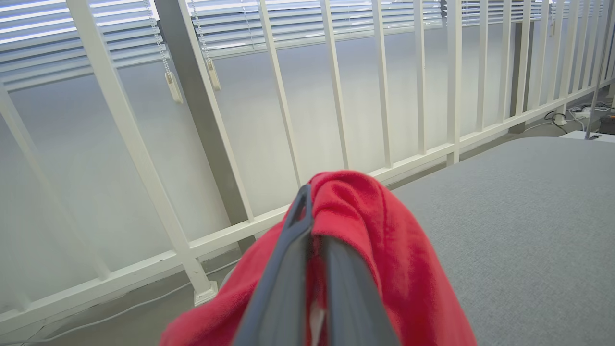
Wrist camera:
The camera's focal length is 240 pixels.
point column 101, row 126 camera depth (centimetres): 69.2
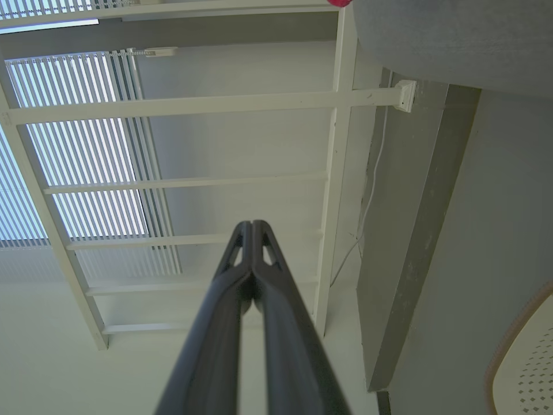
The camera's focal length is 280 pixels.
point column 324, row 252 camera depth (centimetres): 109.2
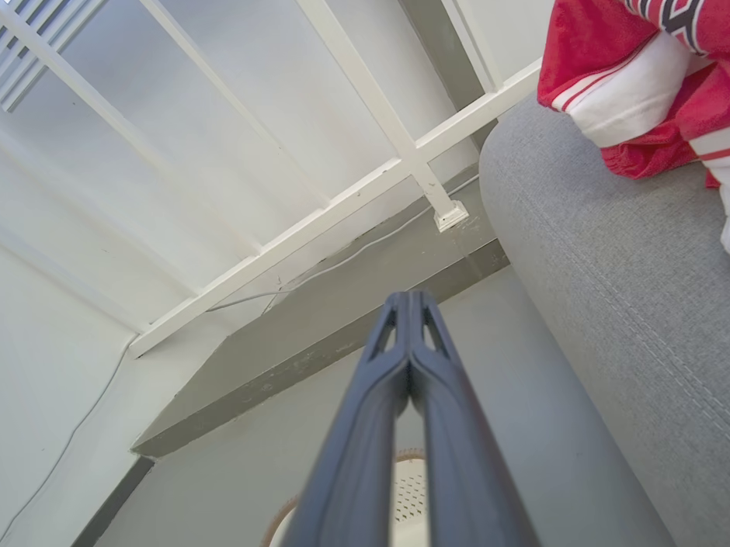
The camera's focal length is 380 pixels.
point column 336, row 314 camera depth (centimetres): 85.6
